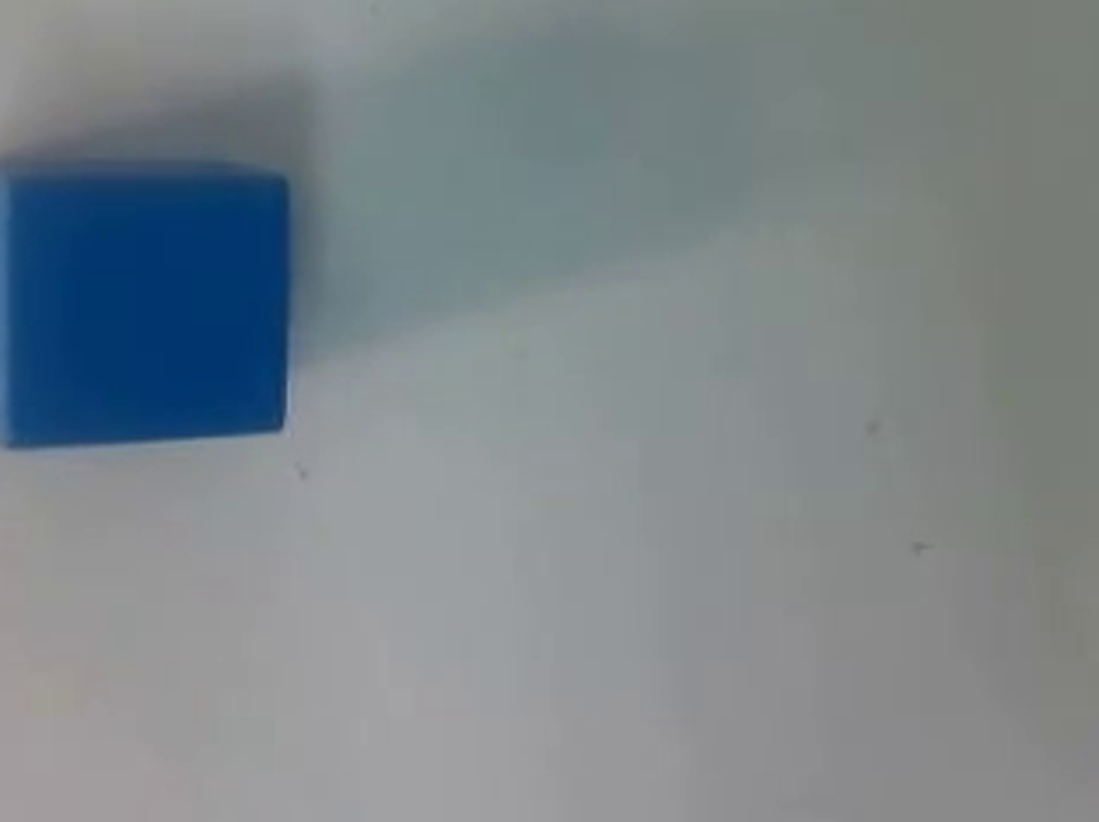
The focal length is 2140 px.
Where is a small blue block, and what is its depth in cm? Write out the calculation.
Pixel: (127, 278)
Edge pixels: (131, 166), (131, 438)
Apparent size = 438 − 166 = 272 px
Actual size ≈ 2.9 cm
Depth = focal length × actual size ÷ apparent size = 2140 × 2.9 ÷ 272 = 22.8 cm
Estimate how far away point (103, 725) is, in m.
0.252
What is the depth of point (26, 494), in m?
0.248
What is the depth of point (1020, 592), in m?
0.311
